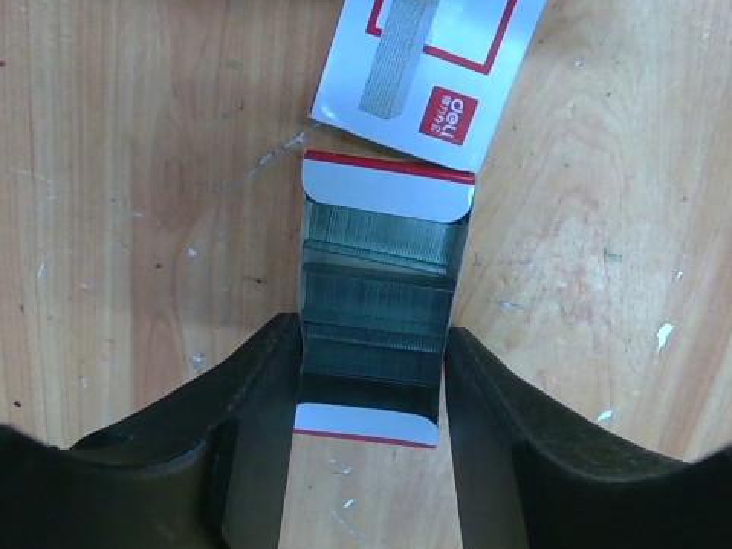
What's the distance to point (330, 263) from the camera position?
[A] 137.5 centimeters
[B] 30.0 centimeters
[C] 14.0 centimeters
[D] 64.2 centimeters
[C] 14.0 centimeters
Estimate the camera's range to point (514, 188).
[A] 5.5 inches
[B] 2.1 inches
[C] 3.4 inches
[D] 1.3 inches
[A] 5.5 inches
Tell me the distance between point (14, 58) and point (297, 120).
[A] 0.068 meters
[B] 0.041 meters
[A] 0.068 meters
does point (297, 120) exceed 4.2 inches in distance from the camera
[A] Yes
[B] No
[A] Yes
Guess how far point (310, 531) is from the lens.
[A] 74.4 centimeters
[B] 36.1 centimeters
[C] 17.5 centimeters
[C] 17.5 centimeters
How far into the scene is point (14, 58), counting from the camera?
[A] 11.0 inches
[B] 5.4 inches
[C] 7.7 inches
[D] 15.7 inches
[B] 5.4 inches
